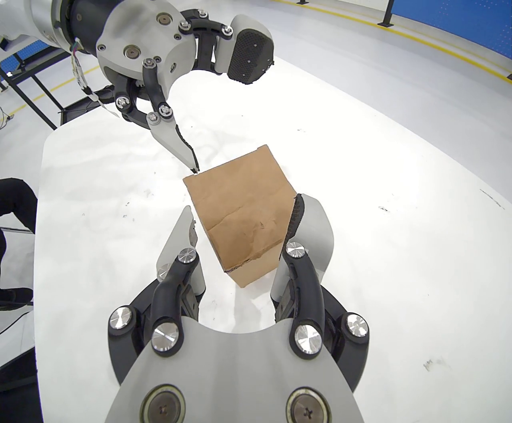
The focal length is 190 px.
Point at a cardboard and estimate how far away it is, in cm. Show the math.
Location: (242, 200)
Endpoints: (207, 235), (295, 193)
Apparent size = sqrt((295 - 207)^2 + (235 - 193)^2) = 98 px
Physical size ≈ 7.5 cm
Depth = focal length * physical size / apparent size = 190 * 7.5 / 98 = 14.5 cm
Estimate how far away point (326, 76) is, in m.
1.52
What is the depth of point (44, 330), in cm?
21.5
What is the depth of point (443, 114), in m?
1.15
